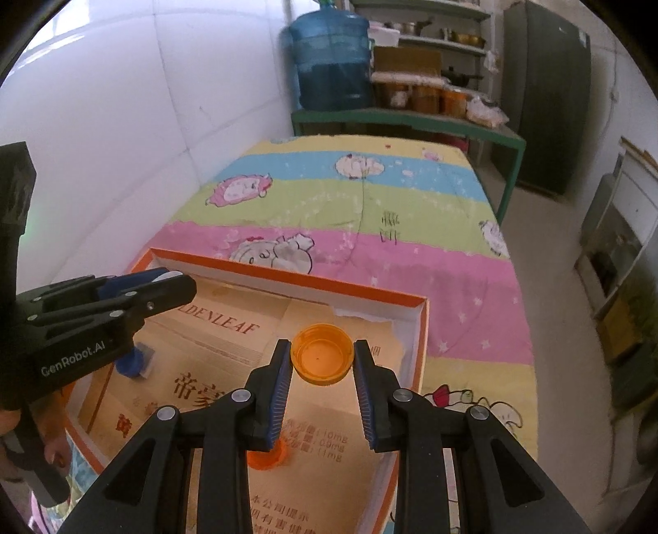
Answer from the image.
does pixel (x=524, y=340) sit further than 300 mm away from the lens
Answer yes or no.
No
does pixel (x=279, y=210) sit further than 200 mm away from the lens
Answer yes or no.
Yes
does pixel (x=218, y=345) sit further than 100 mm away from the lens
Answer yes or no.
Yes
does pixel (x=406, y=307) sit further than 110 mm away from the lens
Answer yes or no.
Yes
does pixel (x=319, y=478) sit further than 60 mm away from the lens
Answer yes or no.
Yes
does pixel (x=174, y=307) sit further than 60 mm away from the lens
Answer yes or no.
Yes
